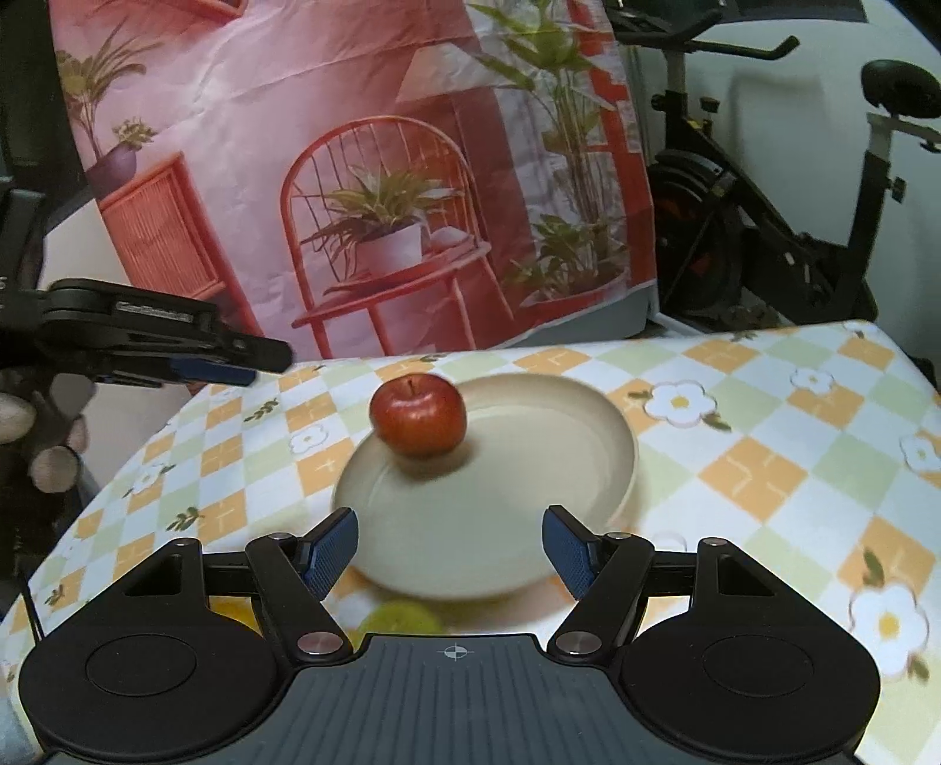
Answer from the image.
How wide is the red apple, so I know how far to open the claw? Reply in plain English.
My estimate is 6.7 cm.
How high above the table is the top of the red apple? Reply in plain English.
It reaches 6.0 cm.
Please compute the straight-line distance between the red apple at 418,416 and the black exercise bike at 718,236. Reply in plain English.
Estimated: 107.4 cm.
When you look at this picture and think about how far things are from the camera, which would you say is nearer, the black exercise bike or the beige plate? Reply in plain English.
The beige plate.
